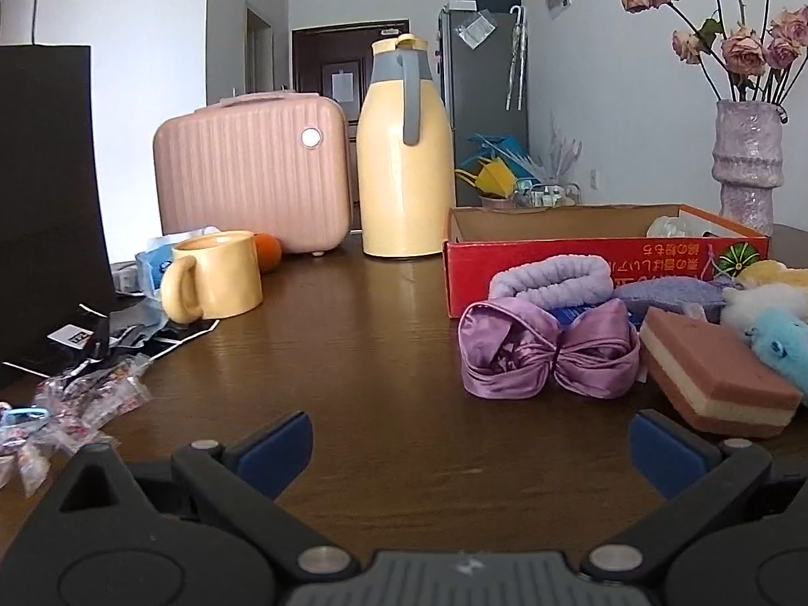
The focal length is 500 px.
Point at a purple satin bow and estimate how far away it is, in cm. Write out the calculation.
Position in the image: (514, 343)
Edge pixels: (460, 348), (639, 348)
Size in the image = 639 − 460 = 179 px
Physical size ≈ 11.1 cm
Distance = focal length × physical size ÷ size in the image = 500 × 11.1 ÷ 179 = 31.0 cm
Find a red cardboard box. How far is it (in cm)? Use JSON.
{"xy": [469, 267], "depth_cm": 45.3}
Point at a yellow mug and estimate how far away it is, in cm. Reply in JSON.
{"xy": [213, 273], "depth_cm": 46.1}
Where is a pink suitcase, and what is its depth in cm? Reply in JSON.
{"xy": [254, 162], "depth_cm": 65.6}
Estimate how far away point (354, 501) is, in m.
0.22
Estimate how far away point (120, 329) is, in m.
0.36
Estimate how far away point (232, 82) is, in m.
2.90
